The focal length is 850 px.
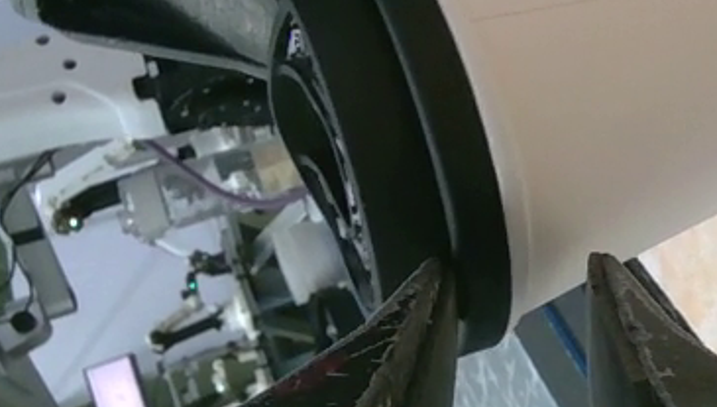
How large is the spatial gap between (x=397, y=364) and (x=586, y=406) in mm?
347

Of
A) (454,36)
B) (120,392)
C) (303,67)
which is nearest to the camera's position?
(454,36)

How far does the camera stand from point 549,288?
0.15 m

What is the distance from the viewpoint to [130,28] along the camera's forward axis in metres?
0.23

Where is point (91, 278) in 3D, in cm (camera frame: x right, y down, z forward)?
(-105.4, 29.7, 379.7)

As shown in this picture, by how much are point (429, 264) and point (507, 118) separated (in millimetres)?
27

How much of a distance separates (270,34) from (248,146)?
740mm

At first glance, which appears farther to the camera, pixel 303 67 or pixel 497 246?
pixel 303 67

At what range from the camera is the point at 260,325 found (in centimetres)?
322.6

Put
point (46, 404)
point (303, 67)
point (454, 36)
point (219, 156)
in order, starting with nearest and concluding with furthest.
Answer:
point (454, 36), point (303, 67), point (219, 156), point (46, 404)

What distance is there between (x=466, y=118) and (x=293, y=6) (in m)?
0.04

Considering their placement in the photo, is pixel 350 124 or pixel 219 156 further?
pixel 219 156

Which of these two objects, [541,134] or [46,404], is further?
[46,404]

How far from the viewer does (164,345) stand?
10.917ft

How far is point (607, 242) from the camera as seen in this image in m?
0.15

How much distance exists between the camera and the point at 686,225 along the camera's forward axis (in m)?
0.17

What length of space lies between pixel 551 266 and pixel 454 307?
0.02 meters

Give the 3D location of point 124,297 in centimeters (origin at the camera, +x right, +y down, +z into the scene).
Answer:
(-91.5, 37.5, 375.3)

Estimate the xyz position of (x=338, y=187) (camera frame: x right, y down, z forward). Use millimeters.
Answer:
(-3, -3, 183)

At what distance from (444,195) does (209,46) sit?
0.11 meters

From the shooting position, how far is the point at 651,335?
0.10 metres

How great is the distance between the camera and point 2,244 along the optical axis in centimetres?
98.4

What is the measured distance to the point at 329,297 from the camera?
38.63 inches
